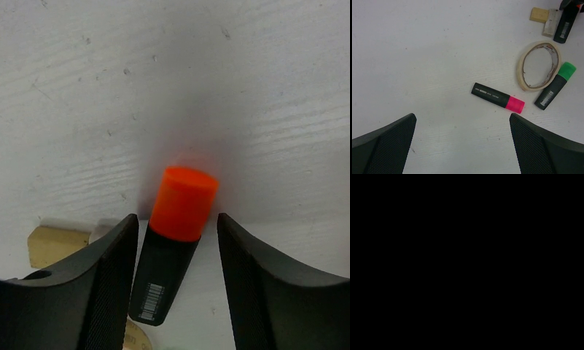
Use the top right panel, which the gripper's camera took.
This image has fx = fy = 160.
For my lab report, what is the width of the tan block at x=538, y=14? Give it in cm. Reply in plain English.
Looks like 3.5 centimetres.

